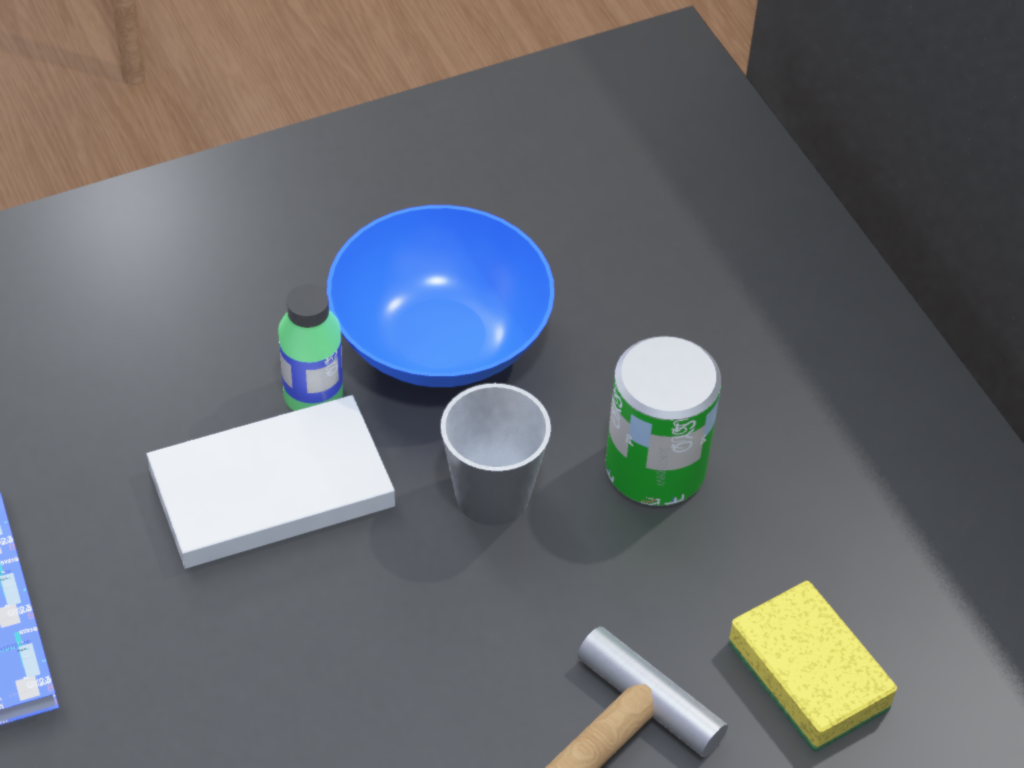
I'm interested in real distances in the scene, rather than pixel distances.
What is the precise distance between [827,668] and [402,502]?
0.33 m

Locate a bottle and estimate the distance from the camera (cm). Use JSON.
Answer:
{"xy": [310, 349], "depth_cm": 156.3}

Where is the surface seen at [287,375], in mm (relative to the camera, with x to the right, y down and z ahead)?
(-164, -6, 1595)

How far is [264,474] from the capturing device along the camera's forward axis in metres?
1.56

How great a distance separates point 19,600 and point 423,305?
1.286 feet

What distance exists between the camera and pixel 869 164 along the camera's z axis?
6.149 feet

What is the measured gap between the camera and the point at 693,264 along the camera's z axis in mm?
1728

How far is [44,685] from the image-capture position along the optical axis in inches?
57.03

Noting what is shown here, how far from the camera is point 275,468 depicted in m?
1.56

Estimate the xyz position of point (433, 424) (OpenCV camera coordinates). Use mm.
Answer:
(-58, 30, 1620)

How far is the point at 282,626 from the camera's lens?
1506 mm

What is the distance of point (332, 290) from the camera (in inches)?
64.06

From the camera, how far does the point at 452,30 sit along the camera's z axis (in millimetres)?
2772

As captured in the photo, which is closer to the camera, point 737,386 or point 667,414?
point 667,414

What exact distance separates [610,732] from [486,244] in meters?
0.43

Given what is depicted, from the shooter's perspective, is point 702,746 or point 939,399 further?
point 939,399

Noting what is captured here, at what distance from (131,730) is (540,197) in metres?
0.57

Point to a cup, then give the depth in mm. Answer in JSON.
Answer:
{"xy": [494, 441], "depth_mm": 1576}

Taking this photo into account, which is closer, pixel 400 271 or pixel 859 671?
pixel 859 671
